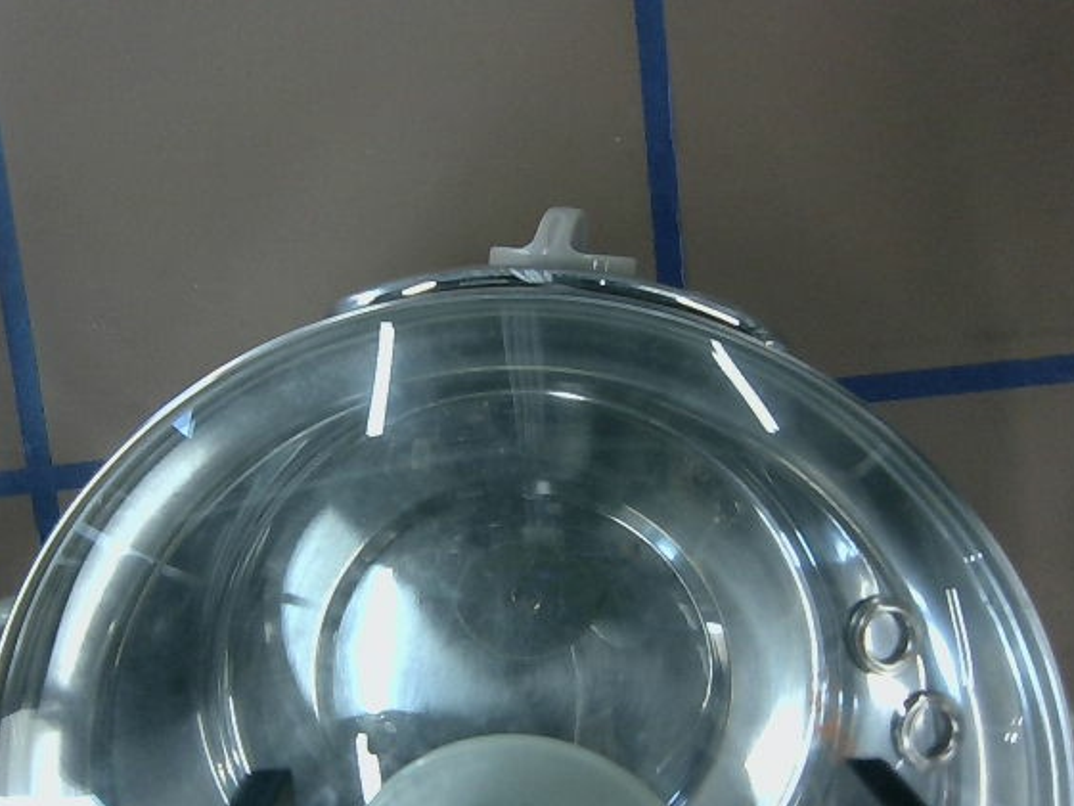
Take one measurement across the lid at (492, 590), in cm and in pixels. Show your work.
Real span ≈ 21.1 cm
Edges: (23, 590), (1021, 590)
Span in the image = 1021 − 23 = 998 px
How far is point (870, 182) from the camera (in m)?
0.30
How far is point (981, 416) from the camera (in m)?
0.31
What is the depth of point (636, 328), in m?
0.19
